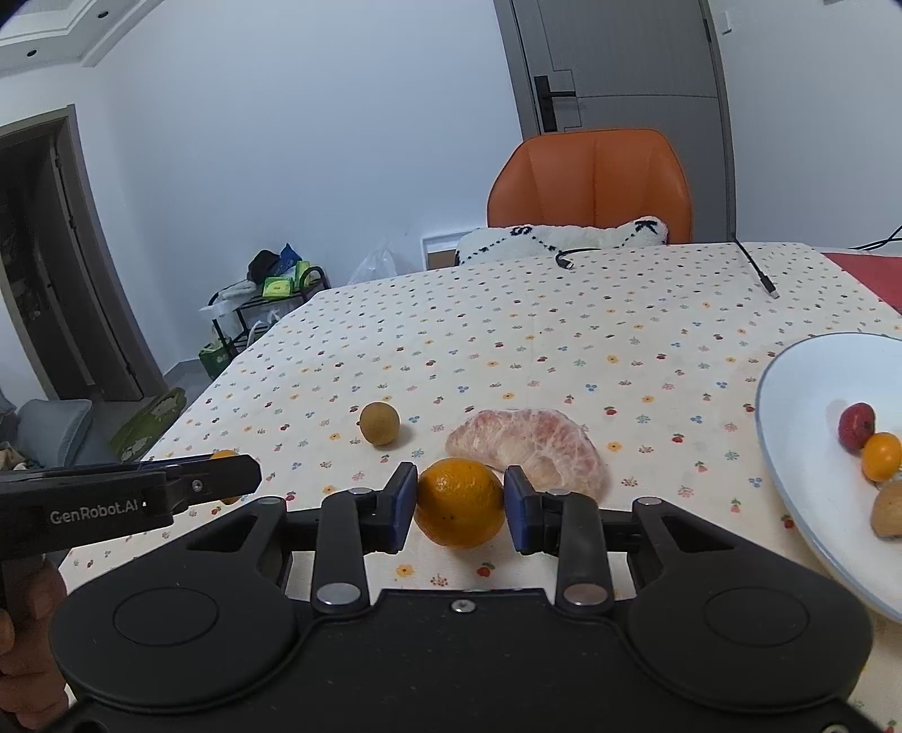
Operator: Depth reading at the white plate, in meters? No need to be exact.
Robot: 0.18 m
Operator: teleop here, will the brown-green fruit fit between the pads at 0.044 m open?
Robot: yes
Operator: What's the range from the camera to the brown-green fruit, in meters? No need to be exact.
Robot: 0.25 m
